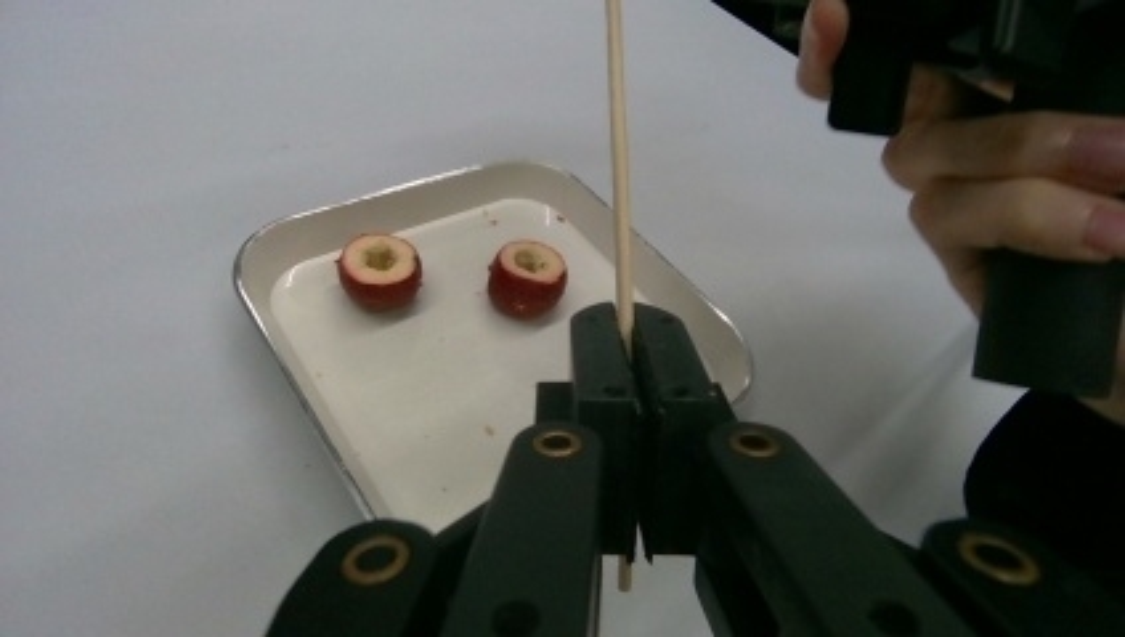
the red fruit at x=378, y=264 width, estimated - 2.8 centimetres
